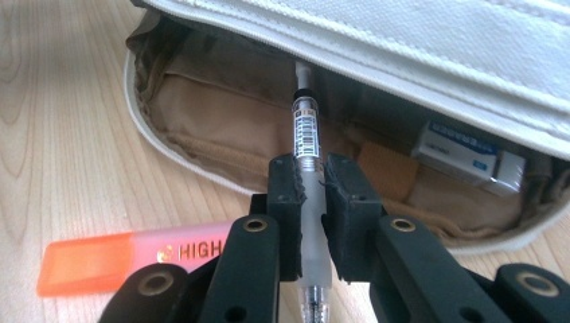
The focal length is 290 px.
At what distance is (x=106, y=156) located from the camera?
16.2 cm

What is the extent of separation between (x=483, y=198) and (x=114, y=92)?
0.685 ft

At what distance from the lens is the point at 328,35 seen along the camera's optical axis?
0.091m

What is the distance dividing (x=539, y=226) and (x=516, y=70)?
0.075 meters

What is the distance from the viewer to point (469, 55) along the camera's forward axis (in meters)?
0.079

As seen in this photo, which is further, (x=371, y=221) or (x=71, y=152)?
(x=71, y=152)

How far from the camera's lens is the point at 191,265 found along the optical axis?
0.121m

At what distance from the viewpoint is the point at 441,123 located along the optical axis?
0.134 metres

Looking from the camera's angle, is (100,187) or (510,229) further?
(100,187)

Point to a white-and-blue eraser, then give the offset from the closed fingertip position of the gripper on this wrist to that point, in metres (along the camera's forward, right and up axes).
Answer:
(463, 158), offset (0.014, 0.069, 0.008)

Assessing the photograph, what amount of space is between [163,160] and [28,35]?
15.8 centimetres

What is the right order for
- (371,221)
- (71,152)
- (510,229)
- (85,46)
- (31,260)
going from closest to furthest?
(371,221)
(510,229)
(31,260)
(71,152)
(85,46)

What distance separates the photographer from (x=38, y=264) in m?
0.140

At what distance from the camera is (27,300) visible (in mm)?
133

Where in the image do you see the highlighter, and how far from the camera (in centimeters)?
(127, 260), 12.4 centimeters

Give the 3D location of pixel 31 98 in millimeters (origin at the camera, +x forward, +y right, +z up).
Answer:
(185, -161, 40)

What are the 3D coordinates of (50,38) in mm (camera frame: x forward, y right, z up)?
(207, -167, 88)

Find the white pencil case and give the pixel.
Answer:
(418, 46)

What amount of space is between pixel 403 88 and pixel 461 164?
0.061 meters

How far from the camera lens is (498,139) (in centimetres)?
12.8
